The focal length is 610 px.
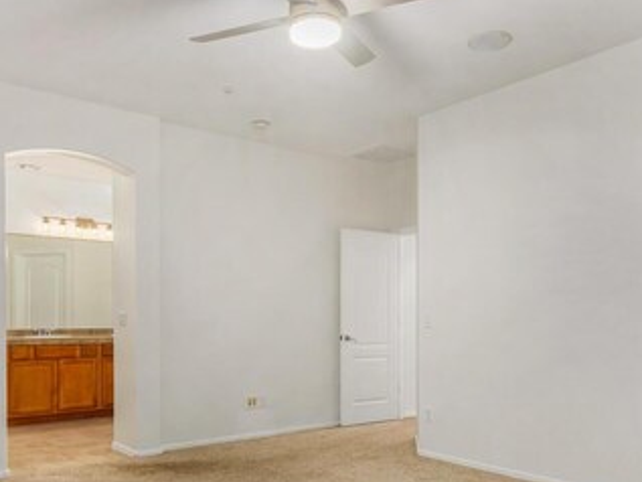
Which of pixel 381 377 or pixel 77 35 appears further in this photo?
pixel 381 377

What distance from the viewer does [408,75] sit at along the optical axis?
14.5 feet

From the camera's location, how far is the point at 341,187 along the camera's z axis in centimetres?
667

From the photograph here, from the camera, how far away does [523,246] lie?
438cm

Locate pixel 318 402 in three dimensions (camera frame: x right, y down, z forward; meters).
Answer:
(-0.01, 1.69, 6.15)

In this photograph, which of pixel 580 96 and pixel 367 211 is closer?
pixel 580 96

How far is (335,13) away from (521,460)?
323 centimetres

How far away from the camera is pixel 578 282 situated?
4013 mm

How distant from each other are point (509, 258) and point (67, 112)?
356 centimetres

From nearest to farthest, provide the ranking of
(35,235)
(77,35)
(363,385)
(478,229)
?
1. (77,35)
2. (478,229)
3. (363,385)
4. (35,235)

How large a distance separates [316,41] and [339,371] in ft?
13.5

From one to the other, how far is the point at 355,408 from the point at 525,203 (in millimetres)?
2992

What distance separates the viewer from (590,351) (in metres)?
3.88

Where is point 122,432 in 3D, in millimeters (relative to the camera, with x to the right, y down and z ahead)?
(-1737, 1690, 5193)

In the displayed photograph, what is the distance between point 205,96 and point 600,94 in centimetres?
283

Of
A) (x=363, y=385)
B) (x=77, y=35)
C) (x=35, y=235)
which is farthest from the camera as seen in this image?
(x=35, y=235)

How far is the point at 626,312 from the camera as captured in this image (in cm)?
373

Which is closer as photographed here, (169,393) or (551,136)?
(551,136)

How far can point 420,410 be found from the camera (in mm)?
5015

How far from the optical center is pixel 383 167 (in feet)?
23.1

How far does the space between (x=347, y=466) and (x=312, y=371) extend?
5.59ft

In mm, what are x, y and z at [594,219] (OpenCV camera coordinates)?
(1805, -127, 3980)

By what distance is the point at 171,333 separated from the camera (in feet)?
17.3
